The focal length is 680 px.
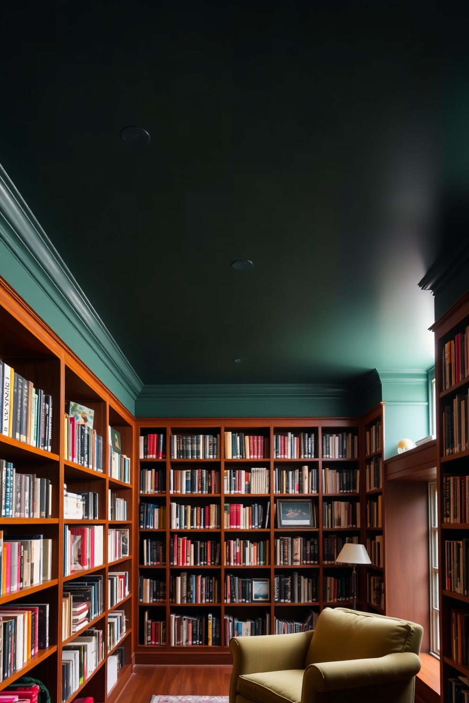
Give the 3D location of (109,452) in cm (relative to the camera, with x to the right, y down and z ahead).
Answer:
(-101, 82, 552)

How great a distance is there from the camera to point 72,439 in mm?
4309

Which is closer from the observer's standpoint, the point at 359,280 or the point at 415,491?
the point at 359,280

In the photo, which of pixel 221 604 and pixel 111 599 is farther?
pixel 221 604

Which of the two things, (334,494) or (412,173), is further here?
(334,494)

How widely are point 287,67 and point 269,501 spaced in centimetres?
573

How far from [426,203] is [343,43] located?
4.08 ft

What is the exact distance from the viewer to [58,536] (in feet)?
12.1

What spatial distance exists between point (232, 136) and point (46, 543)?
2355 millimetres

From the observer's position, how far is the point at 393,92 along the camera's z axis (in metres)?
2.24

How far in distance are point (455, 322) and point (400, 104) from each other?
5.48ft

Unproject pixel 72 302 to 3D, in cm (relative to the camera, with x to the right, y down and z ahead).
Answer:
(-99, -30, 417)

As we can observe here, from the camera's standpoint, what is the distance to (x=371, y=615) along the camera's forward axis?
4.52m

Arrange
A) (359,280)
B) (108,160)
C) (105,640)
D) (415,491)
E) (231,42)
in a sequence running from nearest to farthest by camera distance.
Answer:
(231,42) < (108,160) < (359,280) < (105,640) < (415,491)

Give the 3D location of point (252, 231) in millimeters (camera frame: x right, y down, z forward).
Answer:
(90, -597, 3387)

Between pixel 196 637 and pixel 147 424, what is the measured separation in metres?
2.23

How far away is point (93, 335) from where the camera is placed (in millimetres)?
4887

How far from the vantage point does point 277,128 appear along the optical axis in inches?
96.6

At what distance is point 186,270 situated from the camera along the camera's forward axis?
3936mm

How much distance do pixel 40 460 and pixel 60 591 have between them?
27.7 inches

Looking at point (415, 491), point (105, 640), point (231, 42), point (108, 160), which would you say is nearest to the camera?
point (231, 42)

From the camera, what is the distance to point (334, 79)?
2166 mm

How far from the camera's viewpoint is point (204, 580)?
277 inches
